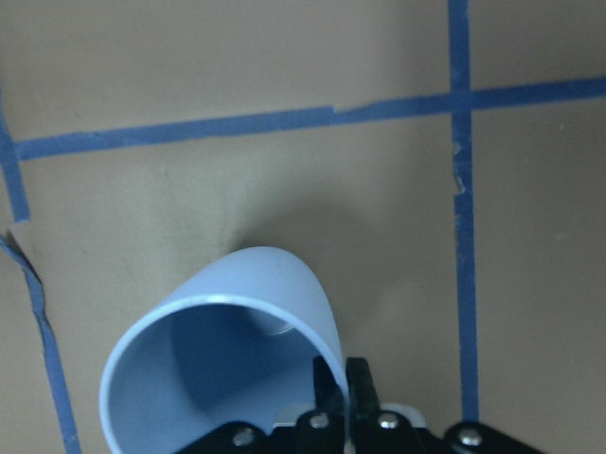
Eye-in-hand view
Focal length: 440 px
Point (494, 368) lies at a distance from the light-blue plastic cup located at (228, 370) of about 149 mm.
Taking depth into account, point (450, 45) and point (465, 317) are 143 mm apart.
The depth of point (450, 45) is 216 mm.
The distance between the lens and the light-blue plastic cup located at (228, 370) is 218 mm.
